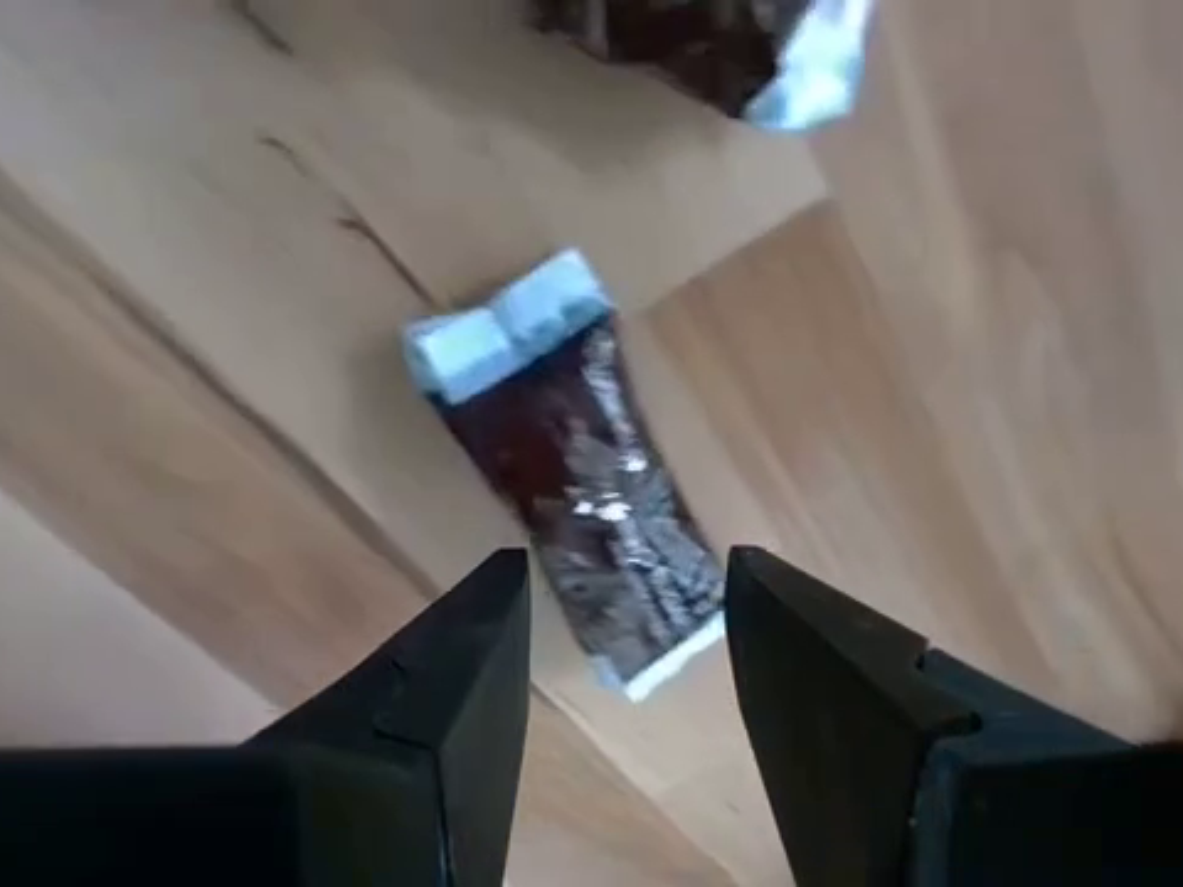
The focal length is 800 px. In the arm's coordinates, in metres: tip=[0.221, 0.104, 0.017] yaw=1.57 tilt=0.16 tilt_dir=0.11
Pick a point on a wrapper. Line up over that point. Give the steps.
Wrapper: at (513, 360)
Where the gripper would land: (627, 496)
Gap right in the picture ≈ -0.018 m
Gap up in the picture ≈ 0.023 m
Picture right, in the arm's axes = (cos(yaw), sin(yaw)) = (cos(1.57), sin(1.57)) = (0.001, 1.000)
Picture up, in the arm's axes = (-sin(yaw), cos(yaw)) = (-1.000, 0.001)
Move = gap right * picture right + gap up * picture up = -0.018 * (0.001, 1.000) + 0.023 * (-1.000, 0.001) = (-0.023, -0.018) m
Goal = tip + move = (0.221, 0.104) + (-0.023, -0.018) = (0.198, 0.086) m
Length of the move = sqrt((-0.023)^2 + (-0.018)^2) = 0.029 m
Lined up before moving (within 0.02 m)? 0.029 >= 0.02, so no
